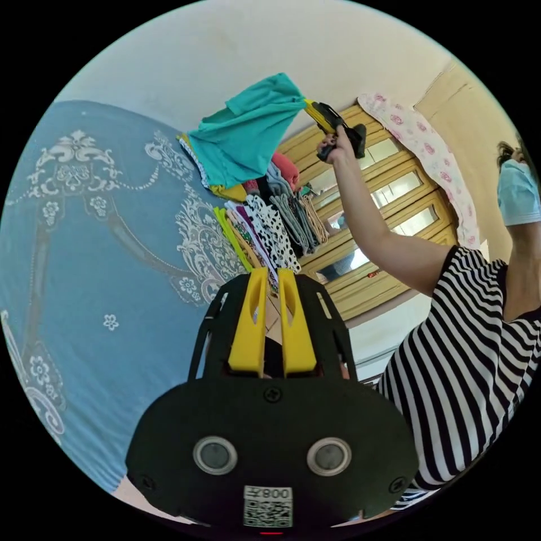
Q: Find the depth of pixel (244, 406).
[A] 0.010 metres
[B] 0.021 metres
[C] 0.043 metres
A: C
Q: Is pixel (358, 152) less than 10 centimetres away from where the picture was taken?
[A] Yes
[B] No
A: B
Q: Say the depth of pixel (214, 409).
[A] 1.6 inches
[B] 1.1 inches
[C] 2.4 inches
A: A
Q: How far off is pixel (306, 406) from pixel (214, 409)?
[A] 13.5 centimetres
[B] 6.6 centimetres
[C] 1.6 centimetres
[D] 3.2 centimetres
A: D
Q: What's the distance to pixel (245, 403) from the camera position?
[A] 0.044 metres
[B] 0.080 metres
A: A
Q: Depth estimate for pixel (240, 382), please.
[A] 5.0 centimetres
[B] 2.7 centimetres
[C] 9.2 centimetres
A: A
